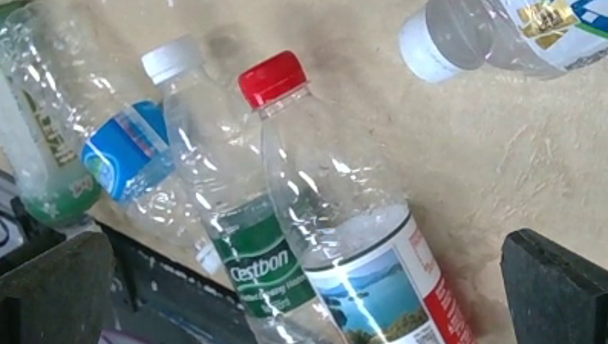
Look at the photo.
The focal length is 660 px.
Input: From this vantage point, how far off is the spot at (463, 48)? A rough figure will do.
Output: 23 centimeters
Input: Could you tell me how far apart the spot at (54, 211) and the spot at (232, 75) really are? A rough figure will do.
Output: 23 centimeters
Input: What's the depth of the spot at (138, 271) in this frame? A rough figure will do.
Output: 61 centimeters
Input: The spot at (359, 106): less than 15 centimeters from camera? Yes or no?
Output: no
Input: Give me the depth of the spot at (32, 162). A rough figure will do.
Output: 53 centimeters
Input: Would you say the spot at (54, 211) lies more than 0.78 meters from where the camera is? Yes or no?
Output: no
